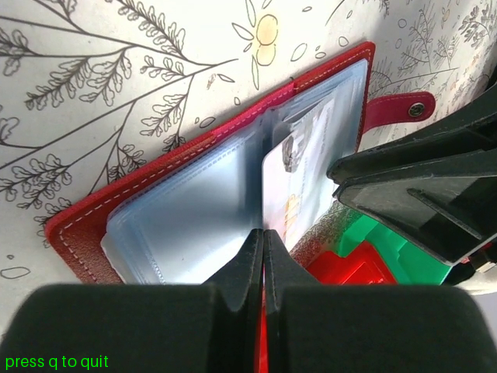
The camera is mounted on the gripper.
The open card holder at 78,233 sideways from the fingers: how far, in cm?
left by 5.3
